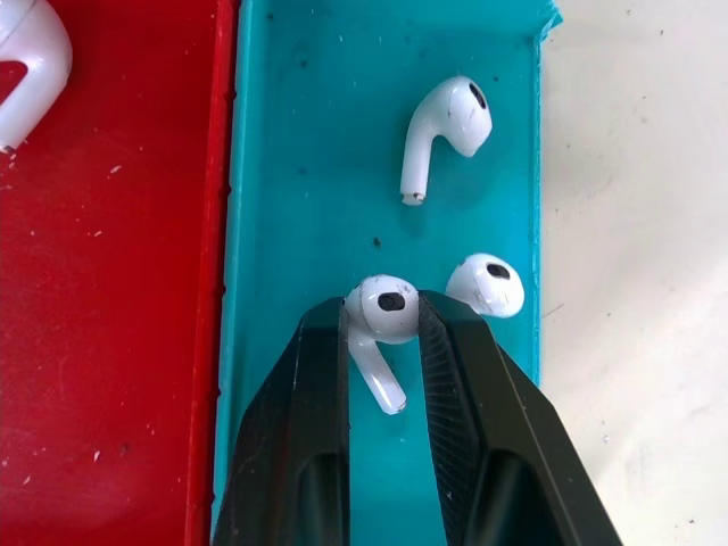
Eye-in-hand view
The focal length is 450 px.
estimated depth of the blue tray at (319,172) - 4.8 inches.
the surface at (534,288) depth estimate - 5.1 inches.
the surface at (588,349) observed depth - 5.3 inches.
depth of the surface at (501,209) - 5.0 inches.
